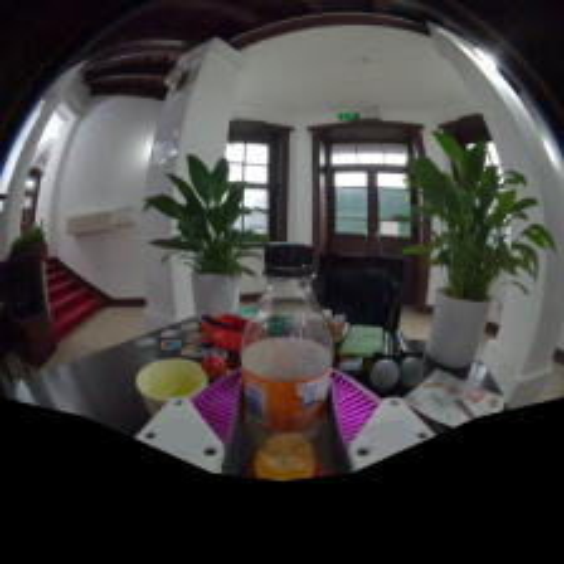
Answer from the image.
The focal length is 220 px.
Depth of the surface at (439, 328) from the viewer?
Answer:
It's roughly 40 cm from the lens.
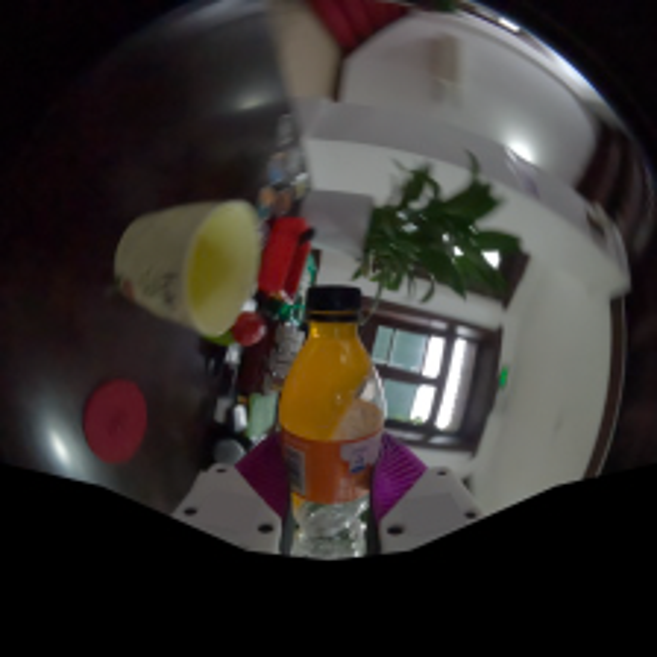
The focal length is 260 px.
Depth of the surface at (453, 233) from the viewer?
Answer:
It's roughly 48 cm from the lens.
